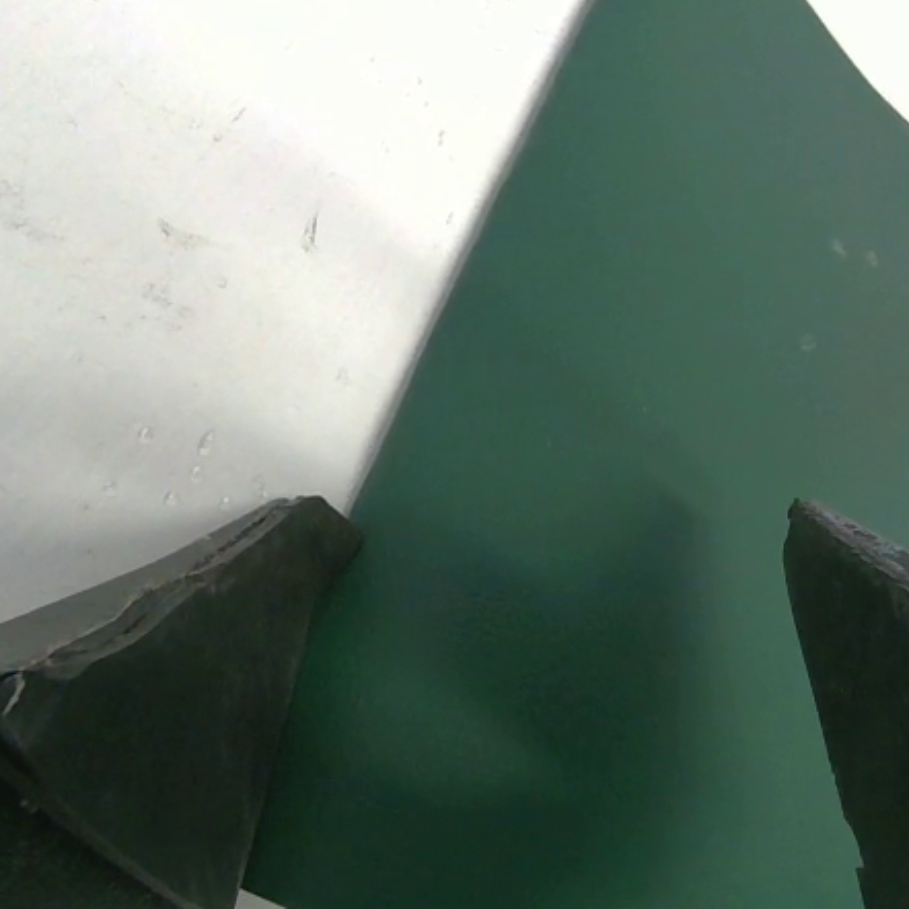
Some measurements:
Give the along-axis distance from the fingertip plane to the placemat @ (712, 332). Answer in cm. About 7.7 centimetres
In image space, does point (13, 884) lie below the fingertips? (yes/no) Yes
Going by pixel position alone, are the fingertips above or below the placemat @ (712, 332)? Below
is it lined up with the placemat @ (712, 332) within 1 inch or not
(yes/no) No
